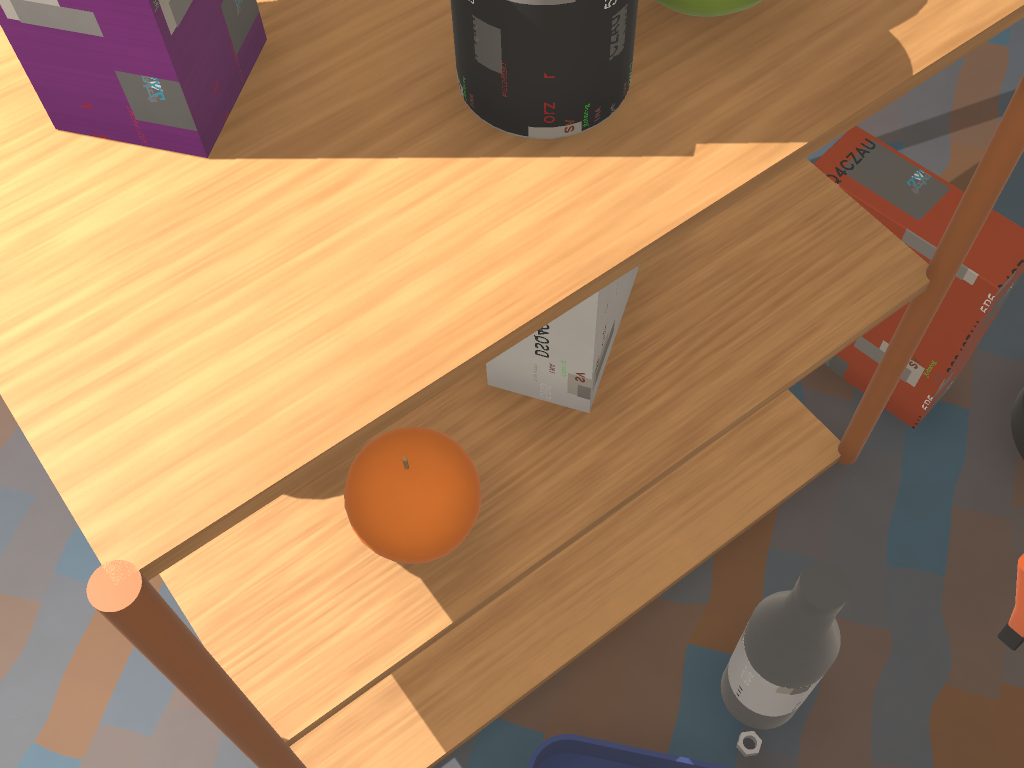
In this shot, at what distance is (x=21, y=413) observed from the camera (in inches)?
16.36

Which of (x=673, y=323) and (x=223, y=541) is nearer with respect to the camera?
(x=223, y=541)

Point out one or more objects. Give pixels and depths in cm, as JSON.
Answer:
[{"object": "bottle", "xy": [786, 648], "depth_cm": 72.8}]

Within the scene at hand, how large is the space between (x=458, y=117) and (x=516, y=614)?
0.511 metres

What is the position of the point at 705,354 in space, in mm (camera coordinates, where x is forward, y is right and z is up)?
(719, 121, 19)

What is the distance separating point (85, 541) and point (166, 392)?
0.593m

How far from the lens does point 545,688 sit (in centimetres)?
88.2

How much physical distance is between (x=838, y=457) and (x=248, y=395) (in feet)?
2.171

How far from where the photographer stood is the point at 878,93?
48.4 cm

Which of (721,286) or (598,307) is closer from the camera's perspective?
(598,307)

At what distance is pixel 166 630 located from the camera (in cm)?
41.0

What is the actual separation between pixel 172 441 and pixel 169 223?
0.099 m

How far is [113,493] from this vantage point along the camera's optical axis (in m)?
0.399

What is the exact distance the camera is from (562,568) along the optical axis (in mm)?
919

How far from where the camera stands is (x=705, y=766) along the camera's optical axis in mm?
807

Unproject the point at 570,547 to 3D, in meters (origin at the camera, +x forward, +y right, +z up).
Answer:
(0.928, 0.047, -0.132)

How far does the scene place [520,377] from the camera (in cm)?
68.9

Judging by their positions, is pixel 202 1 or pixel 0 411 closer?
pixel 202 1
